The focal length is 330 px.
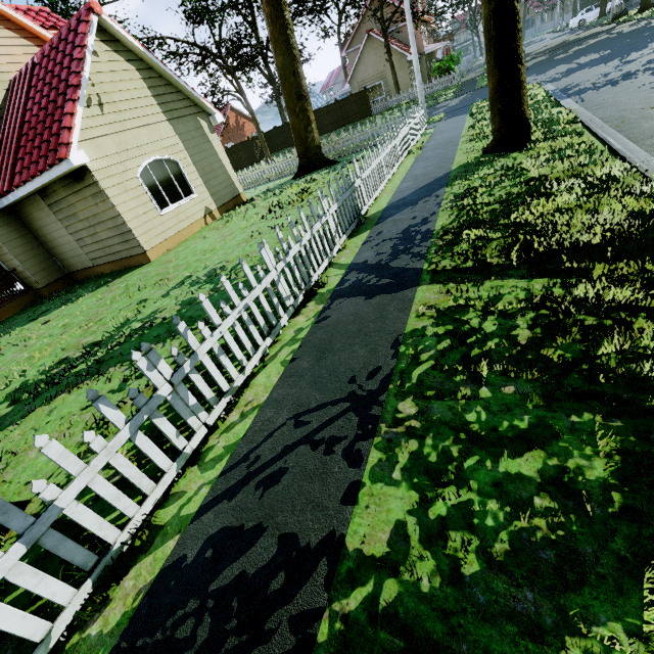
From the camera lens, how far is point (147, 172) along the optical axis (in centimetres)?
1084

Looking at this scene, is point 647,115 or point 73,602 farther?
point 647,115

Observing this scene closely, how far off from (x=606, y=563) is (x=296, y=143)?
16255 millimetres

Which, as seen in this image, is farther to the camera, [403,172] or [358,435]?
[403,172]

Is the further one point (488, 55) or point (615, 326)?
point (488, 55)

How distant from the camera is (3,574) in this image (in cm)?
186

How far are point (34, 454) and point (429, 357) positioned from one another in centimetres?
461

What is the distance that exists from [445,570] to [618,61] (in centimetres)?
1848

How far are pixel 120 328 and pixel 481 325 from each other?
6358 millimetres

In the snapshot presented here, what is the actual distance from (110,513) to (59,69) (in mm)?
12812

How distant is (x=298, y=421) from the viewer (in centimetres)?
295

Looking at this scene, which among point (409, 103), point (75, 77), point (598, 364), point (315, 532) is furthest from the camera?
point (409, 103)

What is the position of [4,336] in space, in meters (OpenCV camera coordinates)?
(-9.27, 0.28, 9.41)

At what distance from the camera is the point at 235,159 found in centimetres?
3616

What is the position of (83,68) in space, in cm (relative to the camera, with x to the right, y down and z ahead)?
(-669, -708, 898)

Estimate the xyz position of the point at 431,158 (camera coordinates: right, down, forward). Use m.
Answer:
(3.02, -4.84, 9.42)

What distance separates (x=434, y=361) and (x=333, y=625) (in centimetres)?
197

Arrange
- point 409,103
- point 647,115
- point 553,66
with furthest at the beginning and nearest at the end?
point 409,103 → point 553,66 → point 647,115

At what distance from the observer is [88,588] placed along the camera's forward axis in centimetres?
222

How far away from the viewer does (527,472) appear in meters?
2.01

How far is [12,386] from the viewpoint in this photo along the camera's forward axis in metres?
5.90

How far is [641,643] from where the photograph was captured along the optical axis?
136 centimetres

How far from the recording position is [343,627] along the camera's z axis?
170 cm
